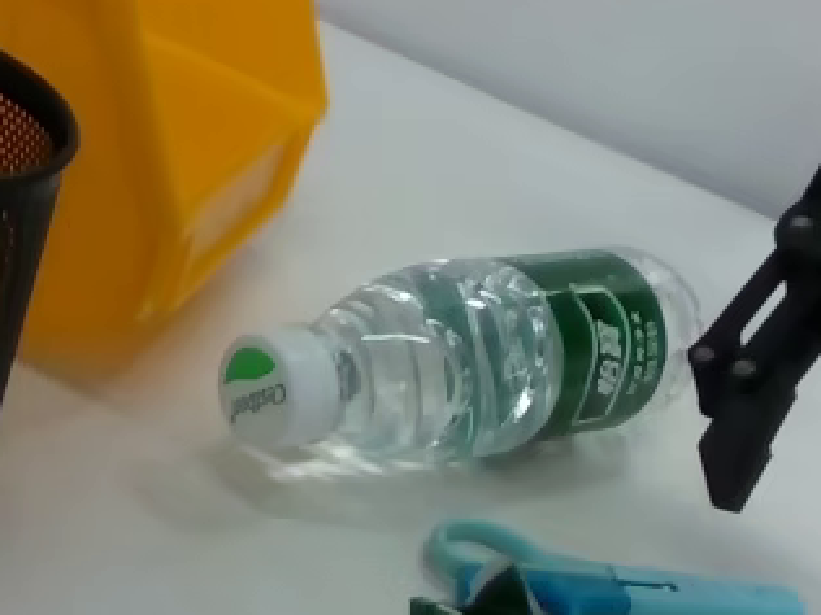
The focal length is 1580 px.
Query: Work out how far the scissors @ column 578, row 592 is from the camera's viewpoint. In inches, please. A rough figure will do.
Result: Somewhere near 17 inches.
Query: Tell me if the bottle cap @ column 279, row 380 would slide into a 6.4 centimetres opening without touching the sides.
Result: yep
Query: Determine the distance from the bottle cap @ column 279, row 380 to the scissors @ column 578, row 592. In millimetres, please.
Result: The distance is about 100 millimetres.
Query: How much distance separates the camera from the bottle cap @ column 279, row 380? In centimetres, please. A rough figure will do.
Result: It's about 41 centimetres away.
